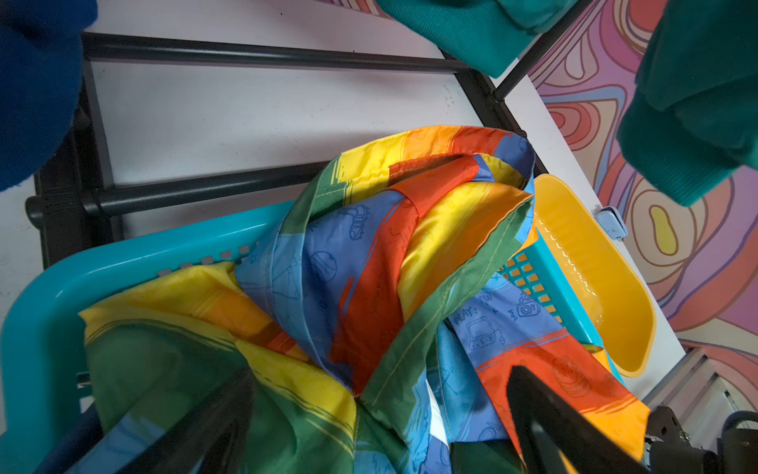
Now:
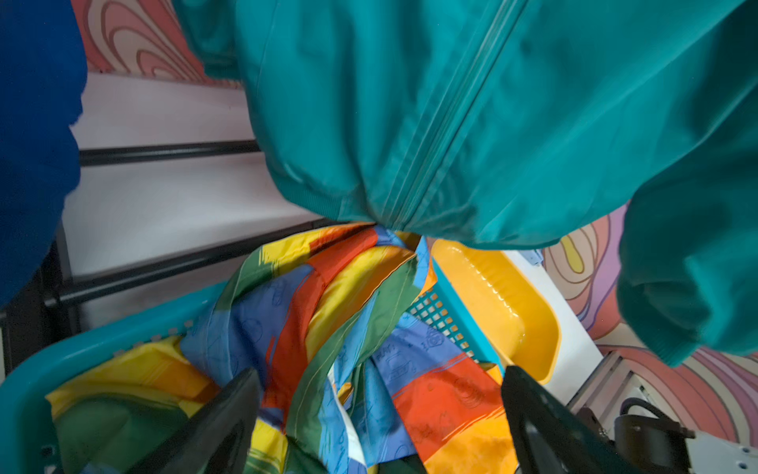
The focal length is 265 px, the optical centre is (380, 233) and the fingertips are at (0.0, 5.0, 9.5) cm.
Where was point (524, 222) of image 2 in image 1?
out of view
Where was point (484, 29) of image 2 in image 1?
out of view
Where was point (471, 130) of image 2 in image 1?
out of view
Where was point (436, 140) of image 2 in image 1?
out of view
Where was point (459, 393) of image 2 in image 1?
[560, 376]
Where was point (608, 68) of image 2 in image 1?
out of view
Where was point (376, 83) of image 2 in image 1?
out of view
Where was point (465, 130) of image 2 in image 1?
out of view
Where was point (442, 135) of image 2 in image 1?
out of view
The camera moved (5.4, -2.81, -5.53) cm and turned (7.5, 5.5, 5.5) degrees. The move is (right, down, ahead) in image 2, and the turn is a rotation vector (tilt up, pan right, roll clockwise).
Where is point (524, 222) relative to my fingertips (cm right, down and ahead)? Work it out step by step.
Same point in image 1: out of view, so can't triangulate
Estimated depth ≈ 18.6 cm
Right of the camera = (x - centre x) · depth / focal length = (524 - 380) · 18.6 / 265 = 10.1 cm
Down from the camera = (y - centre y) · depth / focal length = (222 - 233) · 18.6 / 265 = -0.8 cm
Offset = (right, down, depth) - fingertips = (10.1, -0.8, 18.6) - (0.0, 5.0, 9.5) = (10.1, -5.8, 9.1) cm
Would the fingertips close on that exact spot? no
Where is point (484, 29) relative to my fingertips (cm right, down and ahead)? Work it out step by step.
Same point in image 1: out of view, so can't triangulate
Estimated depth ≈ 12.8 cm
Right of the camera ≈ 5.0 cm
Down from the camera ≈ -9.3 cm
Offset = (right, down, depth) - fingertips = (5.0, -9.3, 12.8) - (0.0, 5.0, 9.5) = (5.0, -14.3, 3.3) cm
Would the fingertips close on that exact spot? no
